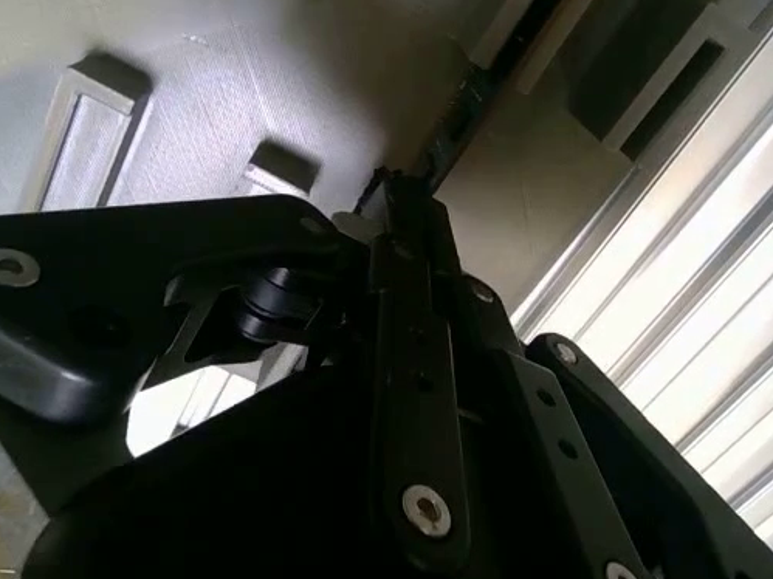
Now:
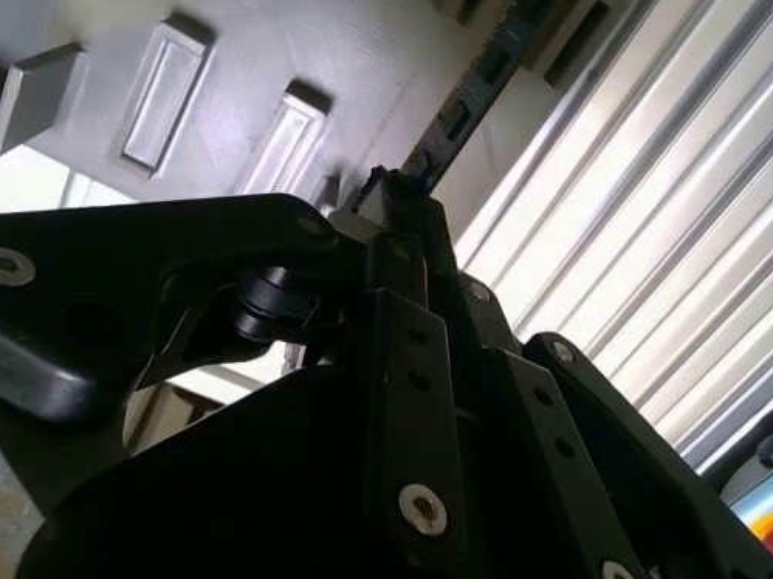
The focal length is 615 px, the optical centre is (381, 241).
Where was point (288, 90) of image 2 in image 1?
[256, 156]
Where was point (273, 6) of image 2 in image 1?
[230, 42]
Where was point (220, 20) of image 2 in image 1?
[158, 62]
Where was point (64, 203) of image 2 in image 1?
out of view
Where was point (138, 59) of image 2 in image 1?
[47, 114]
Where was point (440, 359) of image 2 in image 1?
on the gripper
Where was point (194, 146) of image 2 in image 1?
hidden
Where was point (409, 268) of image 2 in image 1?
on the gripper
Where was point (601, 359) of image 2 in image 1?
hidden
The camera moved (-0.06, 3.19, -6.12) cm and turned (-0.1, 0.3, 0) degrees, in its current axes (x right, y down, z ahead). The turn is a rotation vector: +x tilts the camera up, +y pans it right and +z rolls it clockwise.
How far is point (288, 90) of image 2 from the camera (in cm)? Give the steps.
Same point in image 1: (256, 156)
Lens distortion: small
Corrected for the turn = (256, 156) rotated by (0.1, -0.3, 0) degrees = (253, 155)
Parallax in y = 155 - 90 = 65 px
Pixels from centre = 155 - 241 = -86 px
Depth = (focal length * move down - pixels from centre * move ahead) / parallax = (615 * 3.19 - (-86) * (-6.12)) / 65 = (1961.85 - 526.32) / 65 = 1435.53 / 65 = 22.1 cm
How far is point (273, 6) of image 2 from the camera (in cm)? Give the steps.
Same point in image 1: (230, 42)
Lens distortion: small
Corrected for the turn = (230, 42) rotated by (0.1, -0.3, 0) degrees = (226, 41)
Parallax in x = 226 - 273 = -47 px
Pixels from centre = 226 - 381 = -155 px
Depth = (focal length * move right - pixels from centre * move ahead) / parallax = (615 * (-0.06) - (-155) * (-6.12)) / (-47) = (-36.9 - 948.6) / (-47) = -985.5 / (-47) = 21.0 cm
